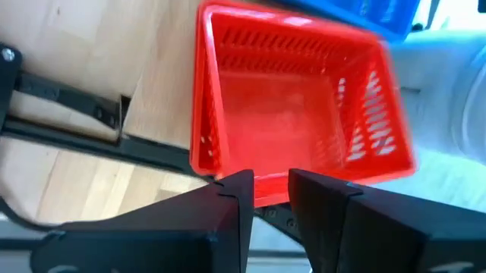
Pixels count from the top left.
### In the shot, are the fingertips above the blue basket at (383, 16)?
nope

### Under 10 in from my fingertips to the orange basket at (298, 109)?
yep

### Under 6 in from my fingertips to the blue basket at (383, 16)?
nope

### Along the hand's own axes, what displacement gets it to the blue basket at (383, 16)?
4.8 in to the right, 3.4 in up, 6.5 in forward

